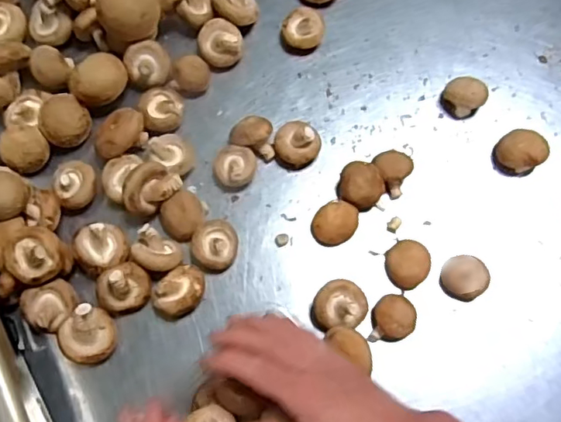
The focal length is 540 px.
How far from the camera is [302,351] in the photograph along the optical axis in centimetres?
40.1

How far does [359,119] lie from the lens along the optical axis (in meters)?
0.573

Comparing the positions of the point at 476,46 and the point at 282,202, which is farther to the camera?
the point at 476,46

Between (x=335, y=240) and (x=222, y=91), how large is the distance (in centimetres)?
20.8

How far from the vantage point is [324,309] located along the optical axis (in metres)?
0.482

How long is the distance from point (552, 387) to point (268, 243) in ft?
0.934

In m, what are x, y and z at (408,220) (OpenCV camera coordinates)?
(0.124, 0.009, 0.528)

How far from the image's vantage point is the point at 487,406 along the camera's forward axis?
47.7cm

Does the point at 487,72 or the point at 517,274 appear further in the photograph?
the point at 487,72

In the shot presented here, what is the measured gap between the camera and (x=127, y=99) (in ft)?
1.913

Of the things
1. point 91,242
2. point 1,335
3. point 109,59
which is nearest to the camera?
point 1,335

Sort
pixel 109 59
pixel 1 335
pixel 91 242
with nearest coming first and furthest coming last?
1. pixel 1 335
2. pixel 91 242
3. pixel 109 59

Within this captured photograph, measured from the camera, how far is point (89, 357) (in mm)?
489

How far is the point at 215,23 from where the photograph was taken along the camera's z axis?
0.584 m

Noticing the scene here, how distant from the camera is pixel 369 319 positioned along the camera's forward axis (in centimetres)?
49.7

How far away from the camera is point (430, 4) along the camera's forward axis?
0.628 meters

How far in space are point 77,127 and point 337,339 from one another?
0.331m

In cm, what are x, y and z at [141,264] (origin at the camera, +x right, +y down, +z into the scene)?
(-12.5, 4.8, 49.0)

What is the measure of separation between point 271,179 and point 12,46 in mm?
298

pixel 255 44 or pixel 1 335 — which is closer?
pixel 1 335

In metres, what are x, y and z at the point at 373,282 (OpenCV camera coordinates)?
(0.087, 0.067, 0.507)

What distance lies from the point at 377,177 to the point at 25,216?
337 millimetres

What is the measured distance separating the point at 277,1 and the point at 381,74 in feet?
0.494
